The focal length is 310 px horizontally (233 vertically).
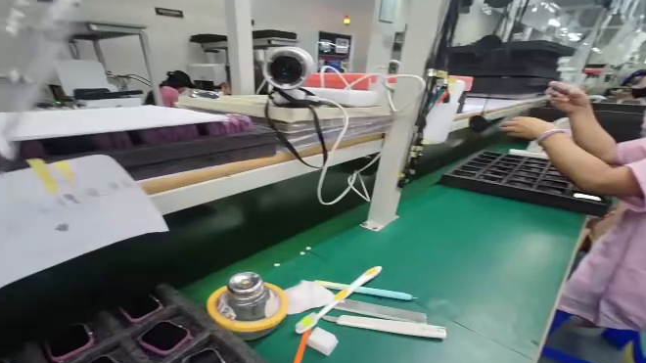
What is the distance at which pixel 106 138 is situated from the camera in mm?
274

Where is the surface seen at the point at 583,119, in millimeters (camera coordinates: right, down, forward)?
(741, -232, 985)

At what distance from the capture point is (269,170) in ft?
1.242

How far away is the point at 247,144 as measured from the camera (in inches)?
13.53

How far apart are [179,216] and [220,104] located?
0.511 meters

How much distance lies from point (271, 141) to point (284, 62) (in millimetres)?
127

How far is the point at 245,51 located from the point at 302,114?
18.73 inches

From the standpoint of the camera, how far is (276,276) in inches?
18.53

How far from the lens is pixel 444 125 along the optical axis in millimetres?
570

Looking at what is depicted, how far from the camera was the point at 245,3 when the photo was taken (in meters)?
0.706

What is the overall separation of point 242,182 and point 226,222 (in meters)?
0.532

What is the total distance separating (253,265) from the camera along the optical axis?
19.81 inches

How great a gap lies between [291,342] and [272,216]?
642mm

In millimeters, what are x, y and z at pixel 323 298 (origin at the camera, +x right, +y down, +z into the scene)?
(1, 211, 412)

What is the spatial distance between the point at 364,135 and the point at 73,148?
1.287 ft

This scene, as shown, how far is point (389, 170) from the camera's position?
1.952ft

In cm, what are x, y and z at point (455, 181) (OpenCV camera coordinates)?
(36.4, 0.4, 91.0)

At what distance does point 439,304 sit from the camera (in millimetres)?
420
